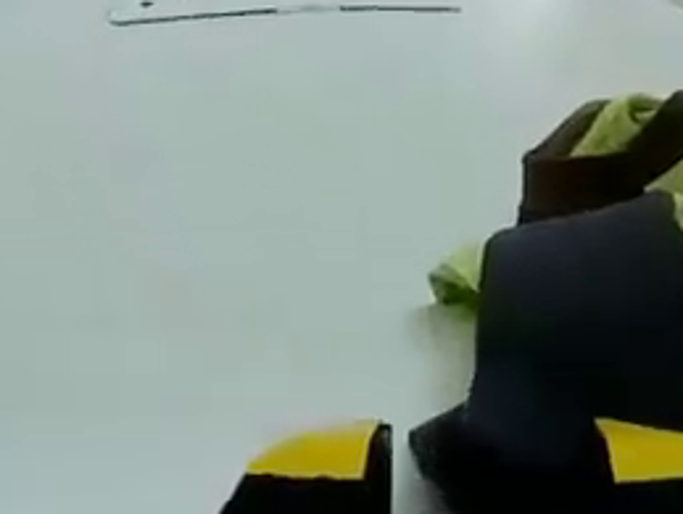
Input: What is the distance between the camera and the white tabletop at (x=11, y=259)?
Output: 188 millimetres.
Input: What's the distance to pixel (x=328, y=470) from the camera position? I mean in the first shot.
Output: 99 millimetres.
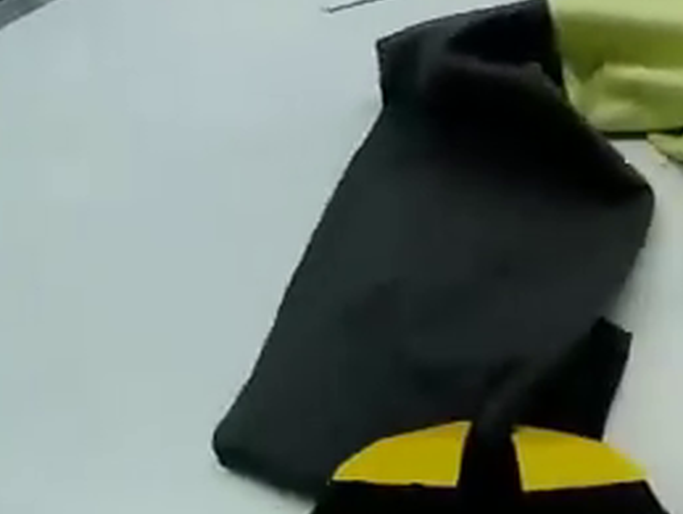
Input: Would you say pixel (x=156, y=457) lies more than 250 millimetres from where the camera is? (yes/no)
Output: No.
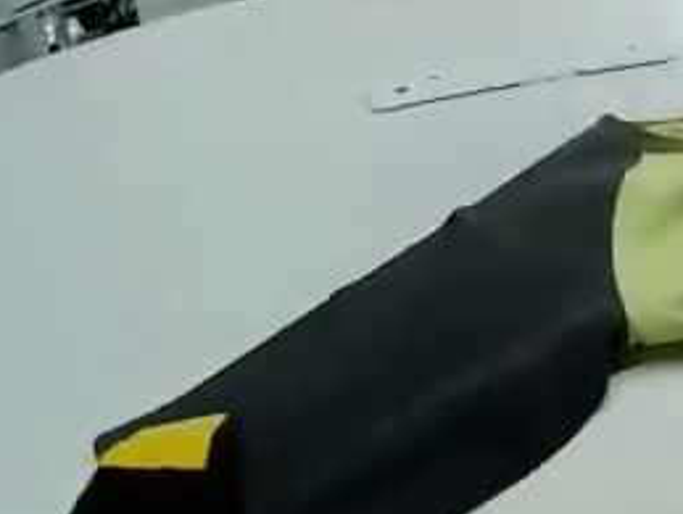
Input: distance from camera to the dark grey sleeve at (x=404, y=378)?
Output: 222 millimetres.
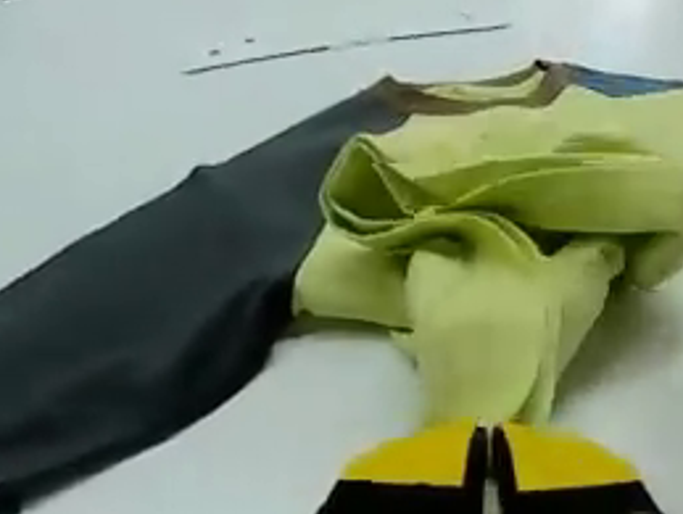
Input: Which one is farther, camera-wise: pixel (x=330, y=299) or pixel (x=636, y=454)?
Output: Pixel (x=330, y=299).
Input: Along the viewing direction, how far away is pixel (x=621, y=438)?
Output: 160 millimetres.
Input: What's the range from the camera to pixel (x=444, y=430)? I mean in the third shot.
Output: 197 millimetres.
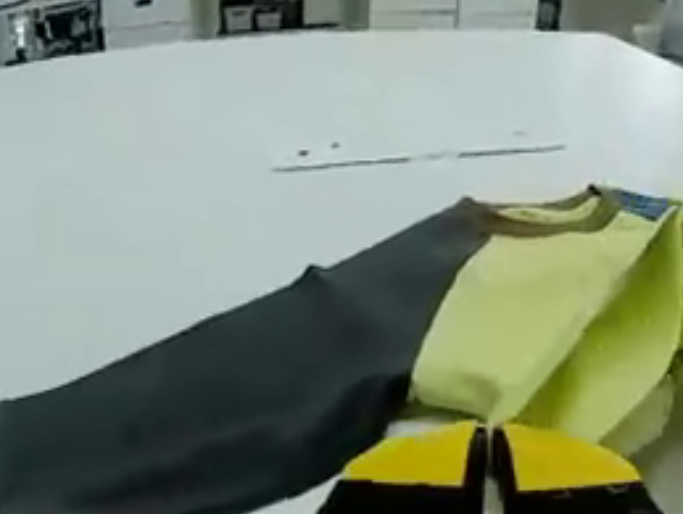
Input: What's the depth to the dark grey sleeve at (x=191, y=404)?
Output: 272 millimetres.
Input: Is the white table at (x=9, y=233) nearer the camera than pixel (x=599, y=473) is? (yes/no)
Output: No.
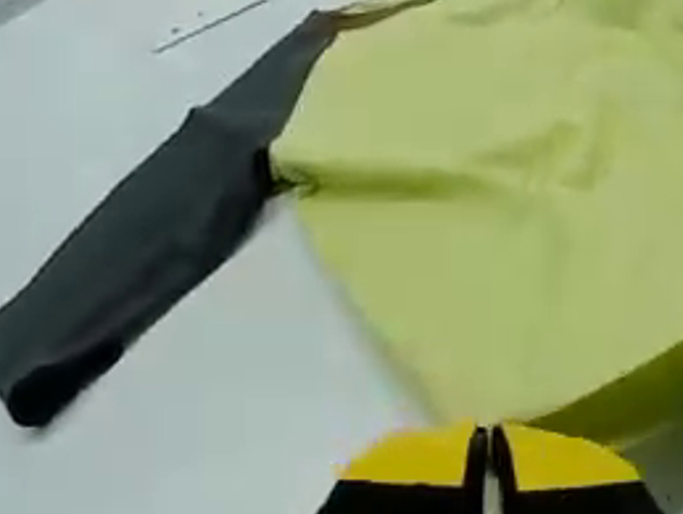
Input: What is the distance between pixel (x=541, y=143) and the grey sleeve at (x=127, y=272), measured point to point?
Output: 240 millimetres.
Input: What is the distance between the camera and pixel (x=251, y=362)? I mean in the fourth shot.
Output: 205 millimetres.
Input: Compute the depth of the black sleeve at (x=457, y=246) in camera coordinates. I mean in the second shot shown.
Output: 180 millimetres.
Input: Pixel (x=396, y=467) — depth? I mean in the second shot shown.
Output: 98 millimetres.
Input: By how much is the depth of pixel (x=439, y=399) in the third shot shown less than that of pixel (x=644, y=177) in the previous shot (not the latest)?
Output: 264 millimetres.
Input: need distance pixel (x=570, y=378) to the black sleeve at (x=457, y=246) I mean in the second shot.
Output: 60 millimetres.
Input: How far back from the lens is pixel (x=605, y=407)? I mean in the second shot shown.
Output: 132 millimetres.
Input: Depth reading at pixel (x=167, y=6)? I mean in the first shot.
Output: 376 millimetres.
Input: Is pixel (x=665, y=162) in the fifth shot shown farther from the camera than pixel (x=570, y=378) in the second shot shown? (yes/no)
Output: Yes.
